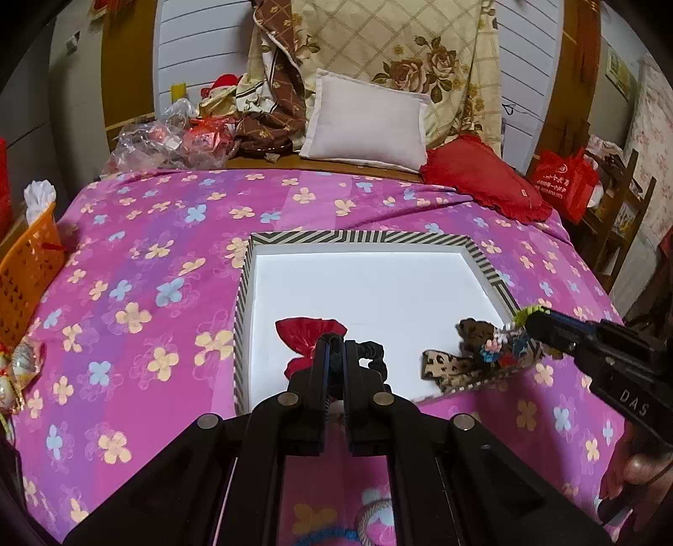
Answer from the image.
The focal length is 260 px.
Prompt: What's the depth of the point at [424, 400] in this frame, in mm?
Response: 200mm

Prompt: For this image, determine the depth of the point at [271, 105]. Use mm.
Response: 661mm

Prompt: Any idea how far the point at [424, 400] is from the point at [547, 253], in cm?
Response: 52.5cm

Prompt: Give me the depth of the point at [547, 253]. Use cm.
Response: 46.1cm

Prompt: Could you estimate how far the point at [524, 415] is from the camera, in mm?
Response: 206mm

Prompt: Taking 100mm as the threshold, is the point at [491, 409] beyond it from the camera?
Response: yes

